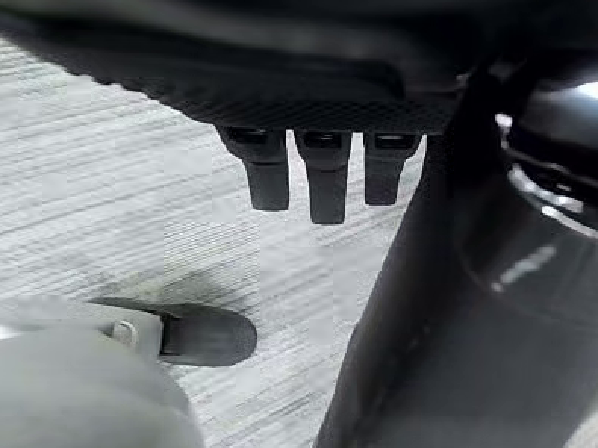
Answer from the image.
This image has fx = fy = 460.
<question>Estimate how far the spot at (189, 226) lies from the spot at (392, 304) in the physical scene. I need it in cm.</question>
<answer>around 55.2 cm</answer>
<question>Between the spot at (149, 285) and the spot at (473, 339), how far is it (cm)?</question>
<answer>around 57.7 cm</answer>
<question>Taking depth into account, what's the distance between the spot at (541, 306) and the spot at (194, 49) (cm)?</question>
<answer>around 6.2 cm</answer>
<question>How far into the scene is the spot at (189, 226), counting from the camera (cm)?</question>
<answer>around 62.3 cm</answer>
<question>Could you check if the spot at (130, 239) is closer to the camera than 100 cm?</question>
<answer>yes</answer>
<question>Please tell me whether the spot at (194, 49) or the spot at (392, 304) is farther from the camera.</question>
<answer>the spot at (392, 304)</answer>
